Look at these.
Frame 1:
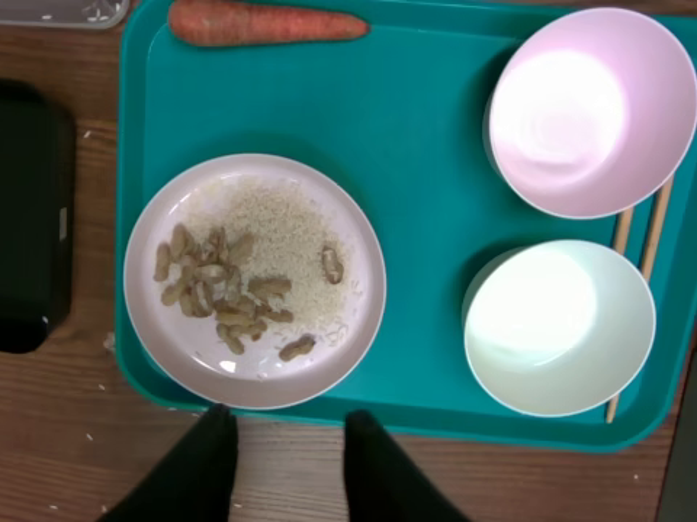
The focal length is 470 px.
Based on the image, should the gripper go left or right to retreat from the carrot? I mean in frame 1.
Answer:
right
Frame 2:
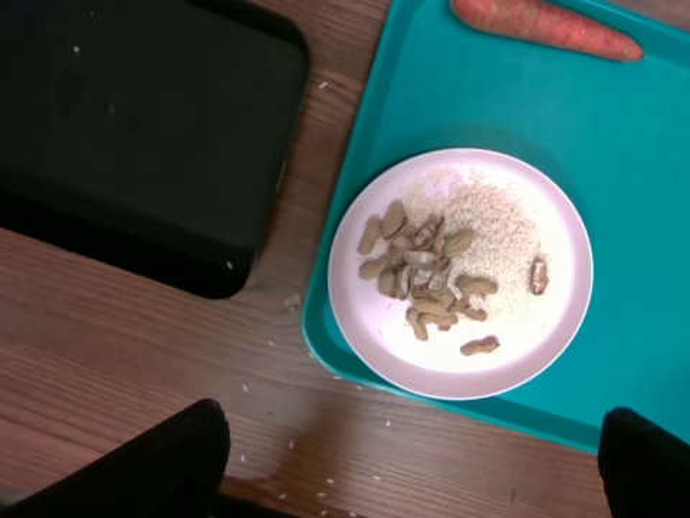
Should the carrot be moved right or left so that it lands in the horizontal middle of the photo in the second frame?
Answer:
left
